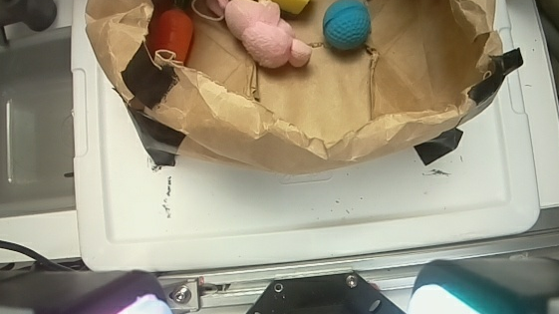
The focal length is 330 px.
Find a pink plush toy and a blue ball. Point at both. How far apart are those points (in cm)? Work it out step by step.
Pink plush toy: at (266, 34), depth ≈ 25.4 cm
Blue ball: at (347, 23), depth ≈ 25.8 cm
Offset in the image plane ≈ 6.5 cm
Depth offset = 25.8 − 25.4 = 0.4 cm
Distance = √(offset in the image plane² + depth offset²) = √(6.5² + 0.4²) = 6.5 cm
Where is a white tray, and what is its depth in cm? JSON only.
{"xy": [305, 215], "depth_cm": 28.2}
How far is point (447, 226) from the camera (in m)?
0.275
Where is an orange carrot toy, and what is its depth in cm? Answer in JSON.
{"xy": [172, 31], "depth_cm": 27.3}
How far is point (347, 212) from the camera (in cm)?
28.2
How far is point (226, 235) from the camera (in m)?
0.282
